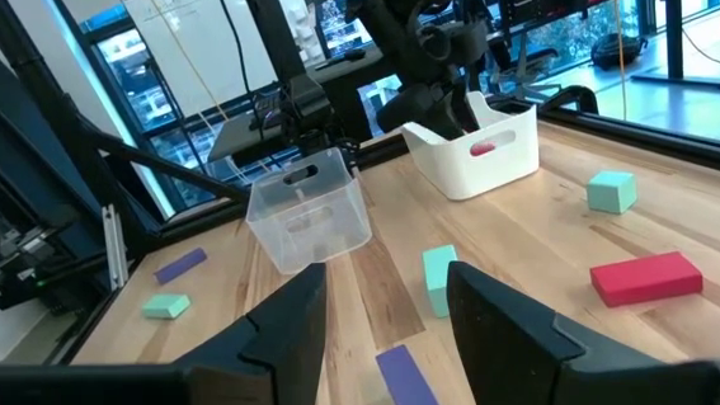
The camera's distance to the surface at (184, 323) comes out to 19 inches.
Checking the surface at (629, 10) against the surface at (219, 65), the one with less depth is the surface at (219, 65).
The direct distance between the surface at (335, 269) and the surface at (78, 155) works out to 19 inches.
